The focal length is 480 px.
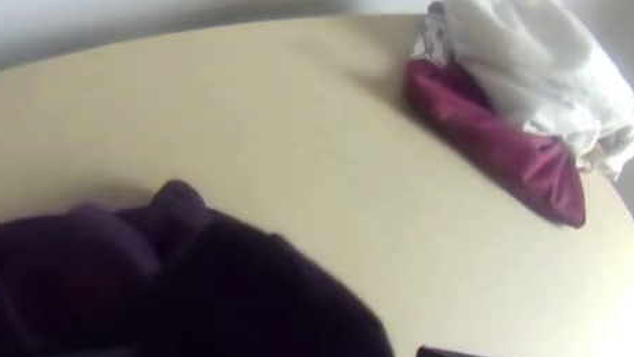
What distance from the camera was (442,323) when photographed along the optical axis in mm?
291

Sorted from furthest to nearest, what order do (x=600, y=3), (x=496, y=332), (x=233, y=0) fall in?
(x=600, y=3)
(x=233, y=0)
(x=496, y=332)

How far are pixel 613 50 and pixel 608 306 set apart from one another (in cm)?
124.4

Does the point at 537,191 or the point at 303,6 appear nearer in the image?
the point at 537,191

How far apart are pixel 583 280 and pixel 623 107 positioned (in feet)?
0.621

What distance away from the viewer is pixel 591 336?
0.346 m

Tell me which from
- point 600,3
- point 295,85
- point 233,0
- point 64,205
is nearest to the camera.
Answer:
point 64,205

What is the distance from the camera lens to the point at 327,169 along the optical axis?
12.91 inches

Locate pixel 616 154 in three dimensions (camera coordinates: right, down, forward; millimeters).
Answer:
(329, -36, 451)

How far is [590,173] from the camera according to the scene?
0.496 meters

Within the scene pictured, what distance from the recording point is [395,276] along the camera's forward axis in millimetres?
298

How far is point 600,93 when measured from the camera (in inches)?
16.11

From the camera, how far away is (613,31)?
4.135ft

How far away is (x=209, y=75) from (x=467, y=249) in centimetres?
22.7

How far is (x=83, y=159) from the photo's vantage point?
0.259 meters

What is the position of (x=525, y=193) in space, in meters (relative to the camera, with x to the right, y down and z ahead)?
(0.185, 0.009, 0.397)

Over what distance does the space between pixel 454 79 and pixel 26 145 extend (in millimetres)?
366

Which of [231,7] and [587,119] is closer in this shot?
[587,119]

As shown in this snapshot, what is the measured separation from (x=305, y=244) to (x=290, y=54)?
177 mm

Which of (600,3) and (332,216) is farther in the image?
(600,3)

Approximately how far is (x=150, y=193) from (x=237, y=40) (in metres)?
0.168

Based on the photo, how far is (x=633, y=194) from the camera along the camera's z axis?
1.147m

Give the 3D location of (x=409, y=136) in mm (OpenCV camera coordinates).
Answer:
(75, -35, 385)
